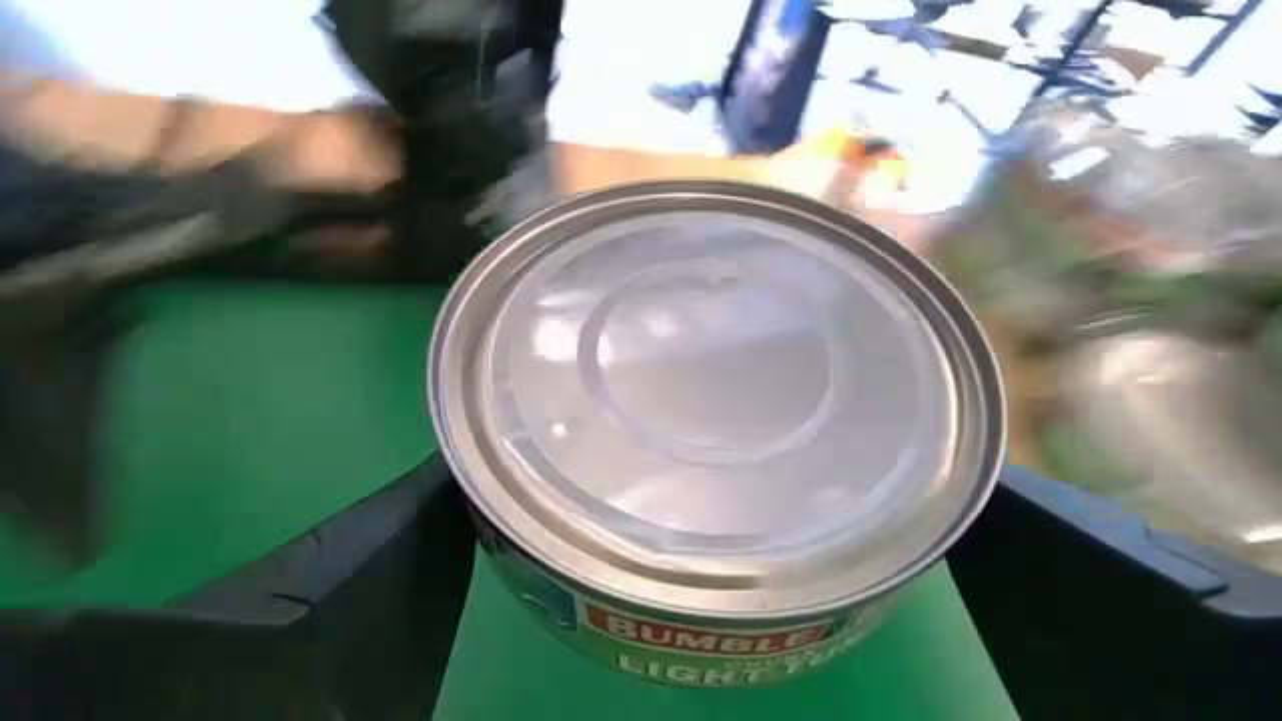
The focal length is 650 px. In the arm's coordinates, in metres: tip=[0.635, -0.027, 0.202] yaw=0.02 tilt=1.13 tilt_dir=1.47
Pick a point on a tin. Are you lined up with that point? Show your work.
Tin: pixel (716, 381)
Spot straight below the gripper: (717, 470)
Error right in the image ~ -0.007 m
Error up in the image ~ 0.001 m
Image right, in the arm's axes = (cos(yaw), sin(yaw)) = (cos(0.02), sin(0.02)) = (1.000, 0.020)
Image up, in the arm's axes = (-sin(yaw), cos(yaw)) = (-0.020, 1.000)
Move = error right * image right + error up * image up = -0.007 * (1.000, 0.020) + 0.001 * (-0.020, 1.000) = (-0.007, 0.001) m
Goal = tip + move = (0.635, -0.027) + (-0.007, 0.001) = (0.628, -0.026) m
Distance to move = sqrt((-0.007)**2 + 0.001**2) = 0.007 m
Lined up (within 0.02 m)? 0.007 < 0.02, so yes
